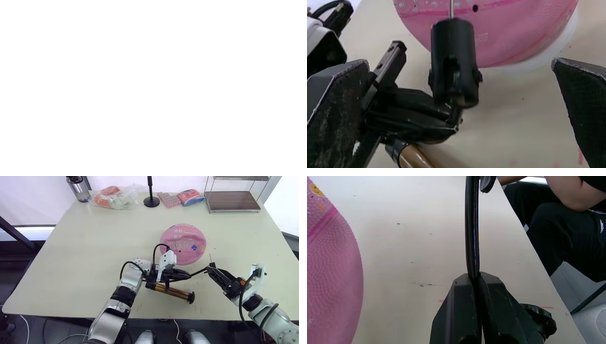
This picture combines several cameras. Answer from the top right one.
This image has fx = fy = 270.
Figure out the length of the black fitting located at <454, 63>. Round it.
4 centimetres
What depth would a depth sensor at the camera report for the black fitting located at <454, 63>? Round it.
11 centimetres
Would the black fitting located at <454, 63> go between two walls 5 centimetres apart? (Y/N)
Y
